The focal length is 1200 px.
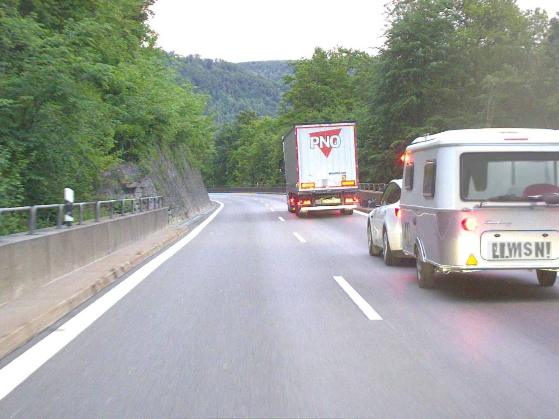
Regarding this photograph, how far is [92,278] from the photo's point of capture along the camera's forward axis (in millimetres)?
18048

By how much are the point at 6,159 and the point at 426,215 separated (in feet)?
55.1

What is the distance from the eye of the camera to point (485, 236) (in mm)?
14337

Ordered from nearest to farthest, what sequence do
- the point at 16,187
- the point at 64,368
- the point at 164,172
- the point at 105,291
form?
the point at 64,368 → the point at 105,291 → the point at 16,187 → the point at 164,172

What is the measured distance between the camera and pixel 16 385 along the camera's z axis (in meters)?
9.25

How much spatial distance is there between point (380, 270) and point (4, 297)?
343 inches

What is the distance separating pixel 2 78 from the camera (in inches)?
1622

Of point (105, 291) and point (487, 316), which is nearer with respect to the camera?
point (487, 316)

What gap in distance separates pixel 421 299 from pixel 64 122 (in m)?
23.9

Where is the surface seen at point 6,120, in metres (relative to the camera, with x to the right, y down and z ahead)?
(-7.96, -2.58, 34.78)

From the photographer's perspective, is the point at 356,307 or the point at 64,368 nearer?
the point at 64,368

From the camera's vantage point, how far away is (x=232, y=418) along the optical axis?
791 cm

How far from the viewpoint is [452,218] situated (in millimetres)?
14853

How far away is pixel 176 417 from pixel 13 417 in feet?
3.55

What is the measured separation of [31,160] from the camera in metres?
34.2

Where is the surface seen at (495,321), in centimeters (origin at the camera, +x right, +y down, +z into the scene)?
(250, 129, 1390)

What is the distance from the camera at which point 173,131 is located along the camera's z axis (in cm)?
5805

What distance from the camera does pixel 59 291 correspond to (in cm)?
1594

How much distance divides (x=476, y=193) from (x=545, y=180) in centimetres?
85

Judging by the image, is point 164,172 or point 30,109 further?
point 164,172

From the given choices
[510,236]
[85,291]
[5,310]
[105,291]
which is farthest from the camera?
[105,291]

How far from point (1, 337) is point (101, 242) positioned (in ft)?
36.5

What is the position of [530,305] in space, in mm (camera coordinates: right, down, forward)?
(3092, 1174, 14770)
